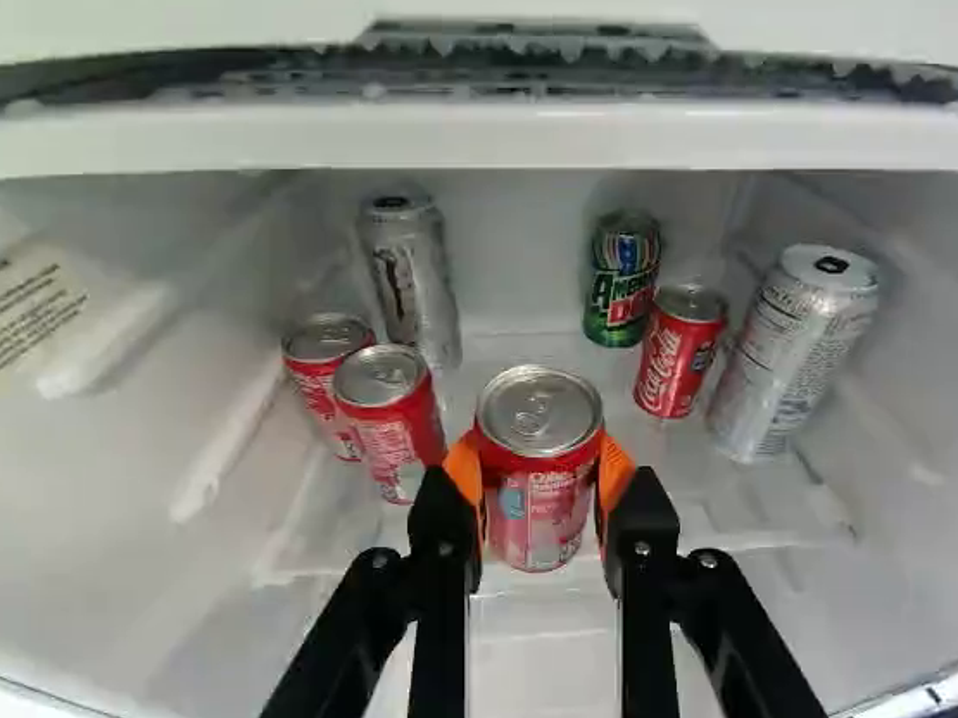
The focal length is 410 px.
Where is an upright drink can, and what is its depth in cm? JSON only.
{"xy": [539, 494], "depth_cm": 18.8}
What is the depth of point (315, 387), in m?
0.265
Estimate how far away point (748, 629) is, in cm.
10.3
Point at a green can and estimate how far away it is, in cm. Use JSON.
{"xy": [622, 282], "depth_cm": 38.8}
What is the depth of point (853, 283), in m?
0.229
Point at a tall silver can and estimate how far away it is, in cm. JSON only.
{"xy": [415, 290], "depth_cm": 32.5}
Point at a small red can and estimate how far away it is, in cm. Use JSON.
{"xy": [680, 354], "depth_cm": 33.0}
